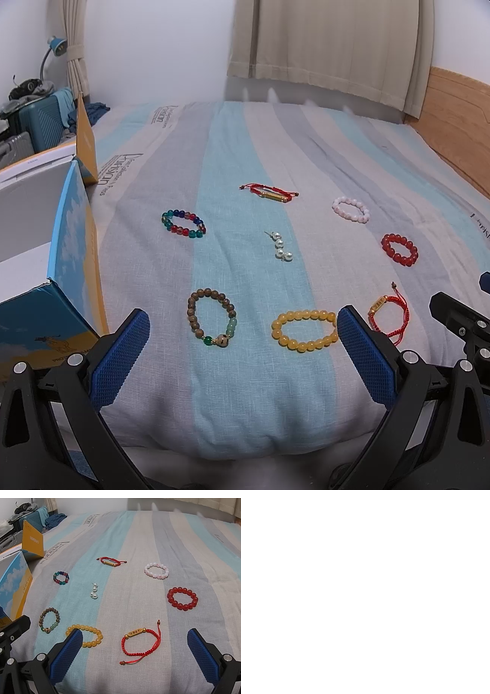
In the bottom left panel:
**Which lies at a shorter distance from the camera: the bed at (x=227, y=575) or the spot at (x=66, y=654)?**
the spot at (x=66, y=654)

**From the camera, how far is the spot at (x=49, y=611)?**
around 11.4 inches

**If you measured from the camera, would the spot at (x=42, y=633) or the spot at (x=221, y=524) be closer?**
the spot at (x=42, y=633)

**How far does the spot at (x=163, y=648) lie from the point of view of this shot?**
around 8.3 inches

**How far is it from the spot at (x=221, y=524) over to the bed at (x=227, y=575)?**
around 37.6 inches

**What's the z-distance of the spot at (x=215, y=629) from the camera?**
around 8.5 inches

